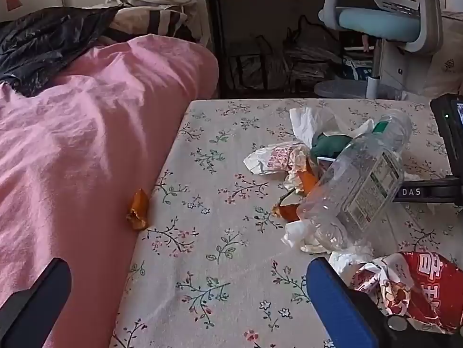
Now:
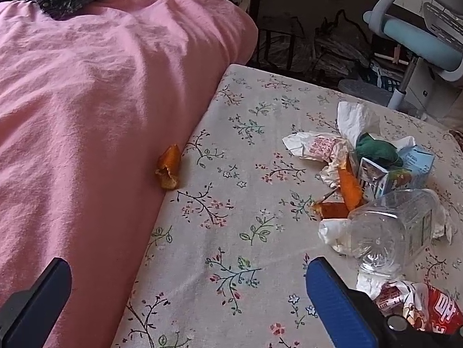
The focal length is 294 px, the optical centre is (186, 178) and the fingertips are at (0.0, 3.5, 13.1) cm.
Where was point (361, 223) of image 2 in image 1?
[324, 220]
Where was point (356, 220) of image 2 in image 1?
[317, 218]
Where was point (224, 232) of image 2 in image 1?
[191, 257]
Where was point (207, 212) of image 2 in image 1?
[174, 242]
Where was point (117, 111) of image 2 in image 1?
[83, 171]
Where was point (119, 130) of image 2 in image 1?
[86, 188]
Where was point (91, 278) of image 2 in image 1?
[76, 316]
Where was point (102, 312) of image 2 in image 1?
[90, 343]
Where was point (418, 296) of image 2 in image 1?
[391, 269]
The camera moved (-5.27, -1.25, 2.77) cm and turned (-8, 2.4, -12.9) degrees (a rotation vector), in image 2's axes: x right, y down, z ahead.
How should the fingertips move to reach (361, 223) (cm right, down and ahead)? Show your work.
Match in image 1: (324, 220)
Lens distortion: too large to triangulate
Depth by eye ~ 21.5 cm
Right of the camera ~ 14.8 cm
Down from the camera ~ 3.8 cm
Offset = (right, down, depth) - fingertips = (14.8, 3.8, 21.5) - (0.0, 3.5, 13.1) = (14.8, 0.3, 8.4) cm
Between the fingers? no
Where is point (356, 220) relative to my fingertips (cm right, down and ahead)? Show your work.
Match in image 1: (317, 218)
Lens distortion: too large to triangulate
Depth by eye ~ 21.8 cm
Right of the camera ~ 14.4 cm
Down from the camera ~ 3.5 cm
Offset = (right, down, depth) - fingertips = (14.4, 3.5, 21.8) - (0.0, 3.5, 13.1) = (14.4, 0.0, 8.7) cm
Between the fingers? no
